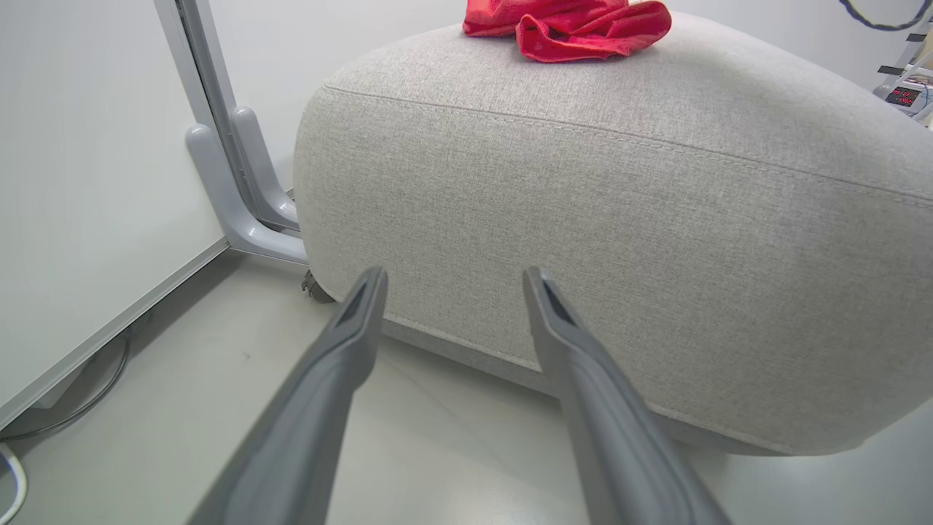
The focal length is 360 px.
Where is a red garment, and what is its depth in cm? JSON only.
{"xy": [568, 30], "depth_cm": 27.3}
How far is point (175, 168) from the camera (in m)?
0.435
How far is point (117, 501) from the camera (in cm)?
32.5
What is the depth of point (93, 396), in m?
0.405
